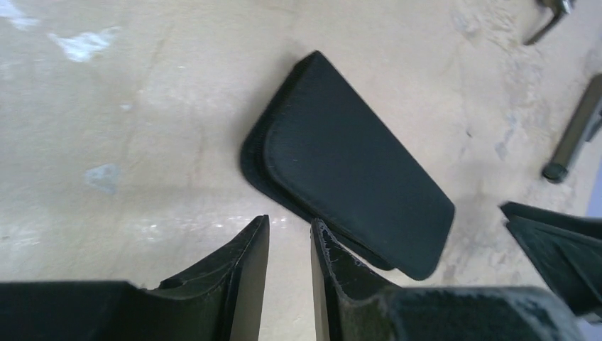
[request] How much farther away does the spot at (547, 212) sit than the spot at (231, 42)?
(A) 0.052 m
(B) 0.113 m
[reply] B
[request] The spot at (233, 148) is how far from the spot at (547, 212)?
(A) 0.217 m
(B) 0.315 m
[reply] B
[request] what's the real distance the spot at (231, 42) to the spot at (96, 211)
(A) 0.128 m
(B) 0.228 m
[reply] A
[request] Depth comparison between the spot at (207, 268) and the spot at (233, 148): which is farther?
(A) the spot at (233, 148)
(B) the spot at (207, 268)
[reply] A
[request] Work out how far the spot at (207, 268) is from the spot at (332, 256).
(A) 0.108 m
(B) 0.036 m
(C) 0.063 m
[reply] B
